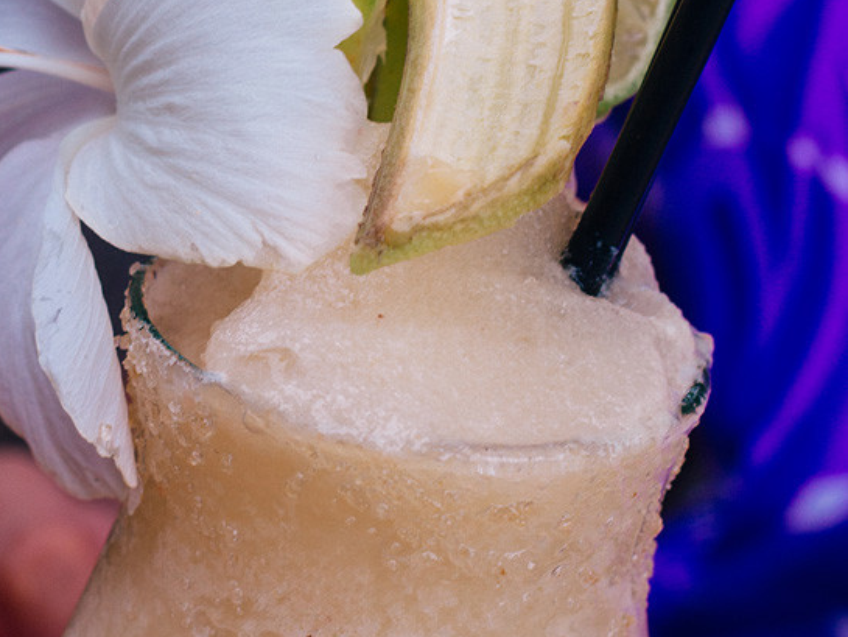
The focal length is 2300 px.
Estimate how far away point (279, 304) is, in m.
0.29
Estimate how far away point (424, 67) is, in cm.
27.7
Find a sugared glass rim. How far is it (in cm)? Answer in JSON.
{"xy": [445, 444], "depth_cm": 28.0}
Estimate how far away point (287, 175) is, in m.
0.27
